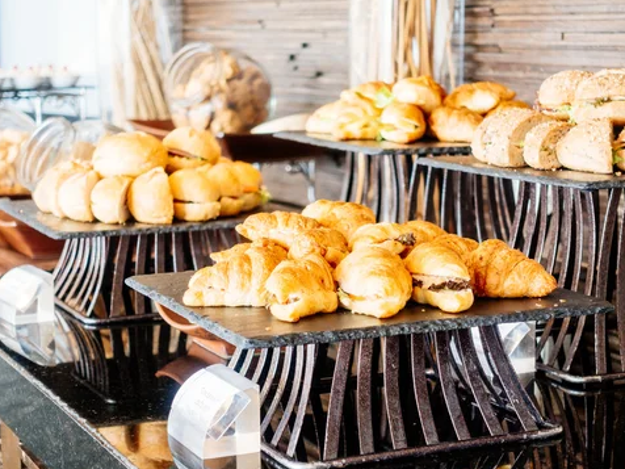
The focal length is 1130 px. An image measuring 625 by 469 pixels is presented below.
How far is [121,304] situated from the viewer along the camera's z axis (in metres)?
2.49

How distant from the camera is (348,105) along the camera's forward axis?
334 centimetres

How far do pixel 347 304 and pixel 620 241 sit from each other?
806 millimetres

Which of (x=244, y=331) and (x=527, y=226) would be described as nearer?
(x=244, y=331)

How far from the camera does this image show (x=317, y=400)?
1777 mm

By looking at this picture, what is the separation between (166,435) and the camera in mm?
1675

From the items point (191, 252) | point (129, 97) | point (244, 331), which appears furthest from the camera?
point (129, 97)

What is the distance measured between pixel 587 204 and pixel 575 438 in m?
0.63

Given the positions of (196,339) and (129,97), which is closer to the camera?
(196,339)

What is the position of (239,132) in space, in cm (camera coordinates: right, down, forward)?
(-29, -40, 444)

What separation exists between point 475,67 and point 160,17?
1762 millimetres

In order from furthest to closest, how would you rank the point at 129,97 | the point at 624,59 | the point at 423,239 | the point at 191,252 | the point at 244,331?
the point at 129,97, the point at 624,59, the point at 191,252, the point at 423,239, the point at 244,331

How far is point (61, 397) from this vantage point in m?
1.89

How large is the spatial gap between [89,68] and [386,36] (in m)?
4.99

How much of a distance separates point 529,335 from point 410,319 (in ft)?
1.47

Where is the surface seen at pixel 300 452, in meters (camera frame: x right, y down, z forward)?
(-0.02, 0.31, 1.59)

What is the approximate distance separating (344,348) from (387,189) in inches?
90.2

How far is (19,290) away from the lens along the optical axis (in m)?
2.28

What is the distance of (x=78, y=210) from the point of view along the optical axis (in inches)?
97.2

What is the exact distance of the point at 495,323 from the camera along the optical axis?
1.58 meters

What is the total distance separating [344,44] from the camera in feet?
16.5

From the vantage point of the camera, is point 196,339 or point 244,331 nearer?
point 244,331

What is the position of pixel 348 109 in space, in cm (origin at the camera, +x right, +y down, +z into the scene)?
(11, -36, 331)
